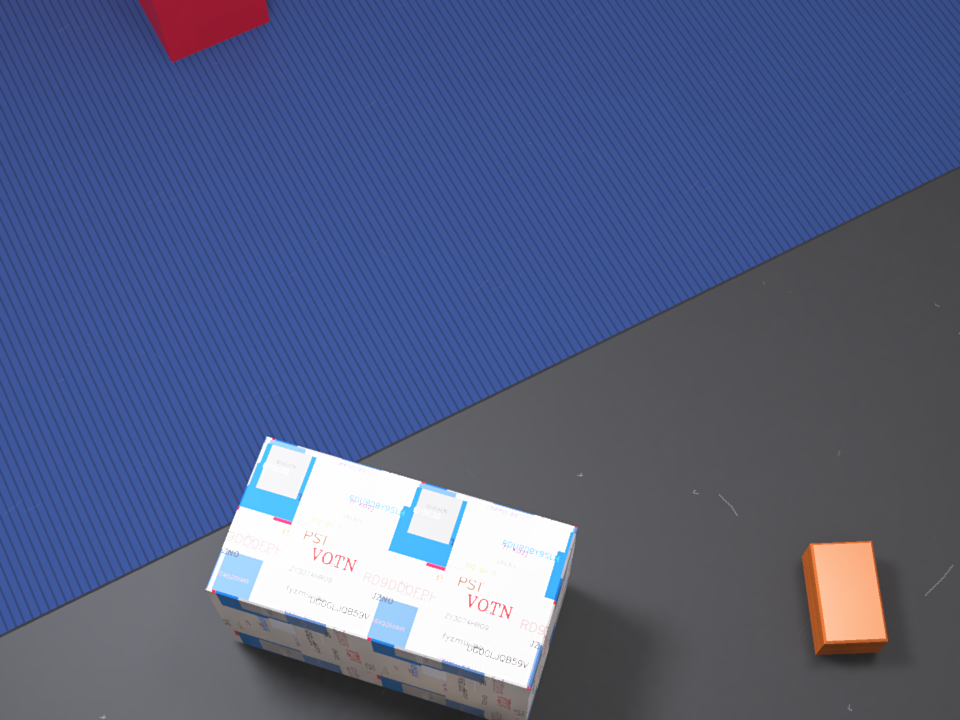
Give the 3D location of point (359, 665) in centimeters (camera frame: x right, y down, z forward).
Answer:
(-4.8, 12.2, 60.7)

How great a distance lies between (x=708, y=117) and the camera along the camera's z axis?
1680 millimetres

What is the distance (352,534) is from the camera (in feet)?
1.899

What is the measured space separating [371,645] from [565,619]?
10.6 centimetres

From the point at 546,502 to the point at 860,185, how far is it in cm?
108.0

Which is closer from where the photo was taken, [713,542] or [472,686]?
[472,686]

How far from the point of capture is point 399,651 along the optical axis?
0.564m

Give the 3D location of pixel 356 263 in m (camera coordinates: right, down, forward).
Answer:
(-0.130, -0.102, 1.603)

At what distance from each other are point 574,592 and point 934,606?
15.2 cm

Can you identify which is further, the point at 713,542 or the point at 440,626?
the point at 713,542

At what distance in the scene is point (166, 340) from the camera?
5.136 feet

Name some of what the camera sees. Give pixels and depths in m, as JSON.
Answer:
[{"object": "block", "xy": [844, 598], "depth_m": 0.625}]

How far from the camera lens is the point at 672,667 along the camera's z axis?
24.94 inches

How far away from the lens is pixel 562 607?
644mm

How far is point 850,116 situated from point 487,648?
125.0 centimetres

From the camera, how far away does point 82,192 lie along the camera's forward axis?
164.1cm

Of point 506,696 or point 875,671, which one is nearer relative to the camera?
point 506,696

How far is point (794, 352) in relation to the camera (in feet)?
2.279
